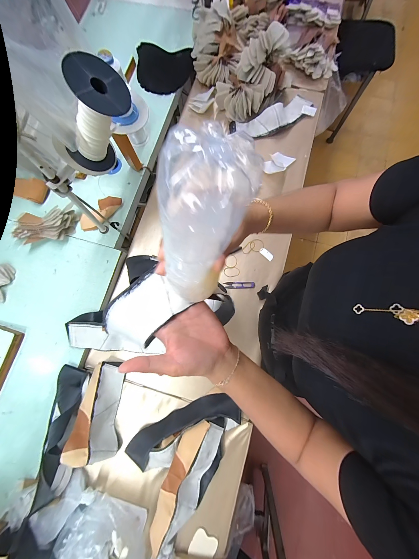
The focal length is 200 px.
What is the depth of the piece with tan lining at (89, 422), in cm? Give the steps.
Endpoints: (119, 363), (78, 468)
Physical size ≈ 31.2 cm
Size in the image = sqrt((119 - 78)^2 + (468 - 363)^2) = 113 px
Depth = focal length * physical size / size in the image = 200 * 31.2 / 113 = 55.2 cm
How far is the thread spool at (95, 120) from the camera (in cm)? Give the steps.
Endpoints: (88, 52), (97, 174)
Physical size ≈ 24.1 cm
Size in the image = sqrt((97 - 88)^2 + (174 - 52)^2) = 122 px
Depth = focal length * physical size / size in the image = 200 * 24.1 / 122 = 39.5 cm
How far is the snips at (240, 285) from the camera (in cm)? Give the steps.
Endpoints: (222, 284), (255, 284)
Physical size ≈ 10.7 cm
Size in the image = 255 - 222 = 33 px
Depth = focal length * physical size / size in the image = 200 * 10.7 / 33 = 64.8 cm
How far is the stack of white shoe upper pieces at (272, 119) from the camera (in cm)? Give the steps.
Endpoints: (239, 133), (311, 102)
Physical size ≈ 29.5 cm
Size in the image = sqrt((311 - 239)^2 + (133 - 102)^2) = 78 px
Depth = focal length * physical size / size in the image = 200 * 29.5 / 78 = 75.6 cm
